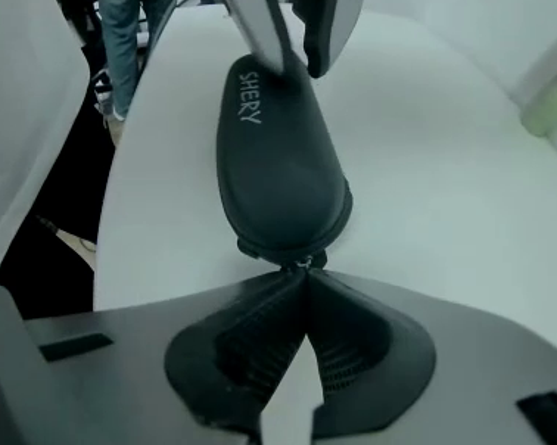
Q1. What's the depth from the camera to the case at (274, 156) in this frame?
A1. Roughly 0.115 m.

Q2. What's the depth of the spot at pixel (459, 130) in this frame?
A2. Roughly 0.199 m.

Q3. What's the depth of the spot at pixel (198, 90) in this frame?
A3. Roughly 0.203 m.

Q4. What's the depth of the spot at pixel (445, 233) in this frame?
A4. Roughly 0.153 m.

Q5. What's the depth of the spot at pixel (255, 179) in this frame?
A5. Roughly 0.116 m.

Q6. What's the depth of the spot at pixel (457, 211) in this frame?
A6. Roughly 0.160 m.

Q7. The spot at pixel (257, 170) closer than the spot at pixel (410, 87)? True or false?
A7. True.

